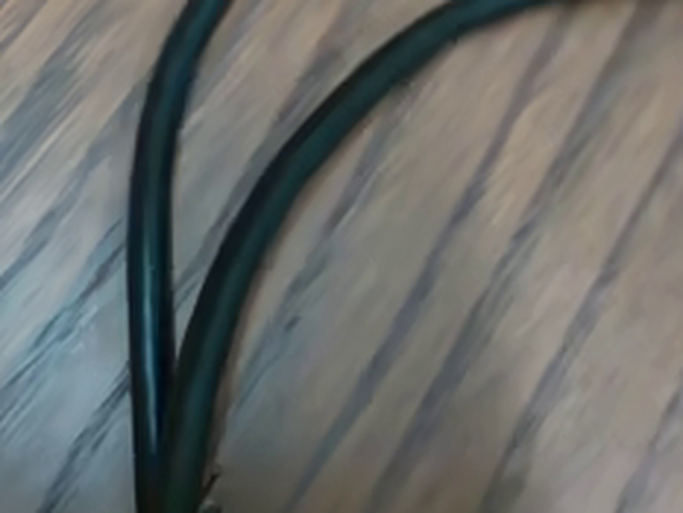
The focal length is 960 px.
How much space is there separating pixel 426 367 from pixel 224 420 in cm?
2.3

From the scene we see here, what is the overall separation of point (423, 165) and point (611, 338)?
2.8 cm

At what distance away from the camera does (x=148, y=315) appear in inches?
4.05

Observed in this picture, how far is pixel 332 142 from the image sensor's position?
0.11 metres

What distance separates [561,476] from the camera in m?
0.11

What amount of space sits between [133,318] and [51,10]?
41 mm

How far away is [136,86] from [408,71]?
0.107 ft

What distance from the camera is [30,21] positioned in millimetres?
112

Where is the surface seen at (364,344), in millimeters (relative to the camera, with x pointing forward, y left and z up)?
(109, -2, -10)

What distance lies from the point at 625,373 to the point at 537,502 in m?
0.02

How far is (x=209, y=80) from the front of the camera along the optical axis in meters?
0.11

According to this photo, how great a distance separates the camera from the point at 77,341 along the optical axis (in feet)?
0.34

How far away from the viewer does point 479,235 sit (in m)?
0.11

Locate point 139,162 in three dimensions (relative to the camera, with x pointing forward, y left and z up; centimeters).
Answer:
(10.7, 2.3, 1.1)

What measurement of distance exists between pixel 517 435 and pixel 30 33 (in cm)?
7.3

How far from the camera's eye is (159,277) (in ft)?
0.34

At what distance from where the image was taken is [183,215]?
0.11m

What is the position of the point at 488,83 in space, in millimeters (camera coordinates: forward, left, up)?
(119, -17, 21)
